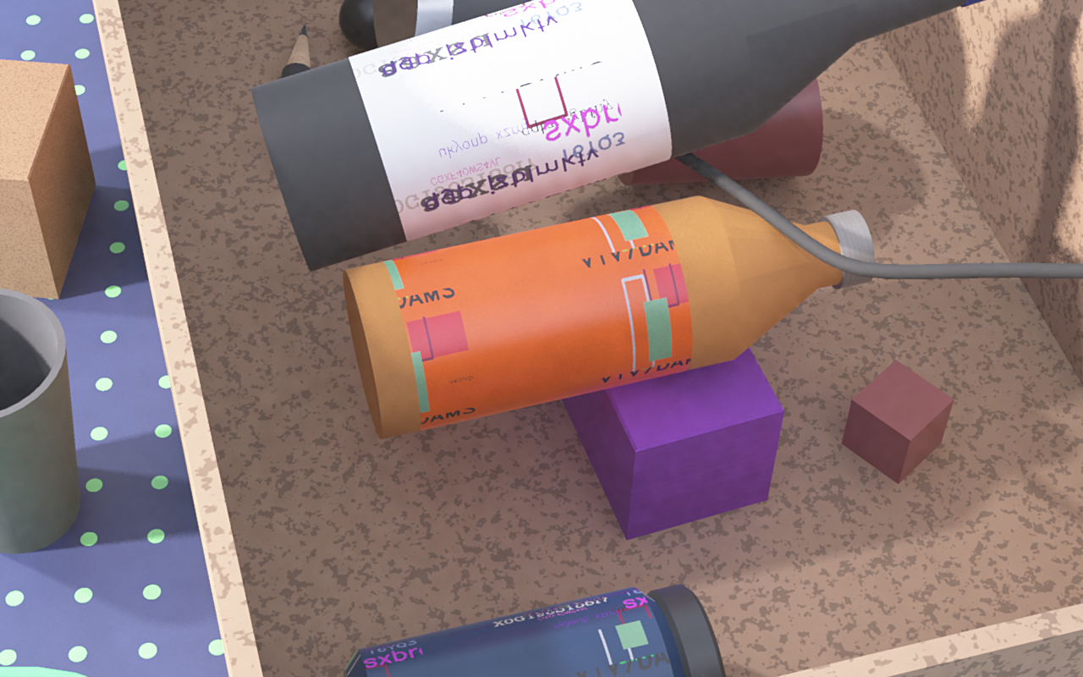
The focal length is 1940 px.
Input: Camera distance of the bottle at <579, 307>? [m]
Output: 0.729
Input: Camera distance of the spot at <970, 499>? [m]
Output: 0.825
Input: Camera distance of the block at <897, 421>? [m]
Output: 0.812
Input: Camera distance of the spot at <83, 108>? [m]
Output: 0.972
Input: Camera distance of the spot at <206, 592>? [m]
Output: 0.789
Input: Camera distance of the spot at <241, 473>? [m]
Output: 0.825
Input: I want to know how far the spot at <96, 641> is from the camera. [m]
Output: 0.773
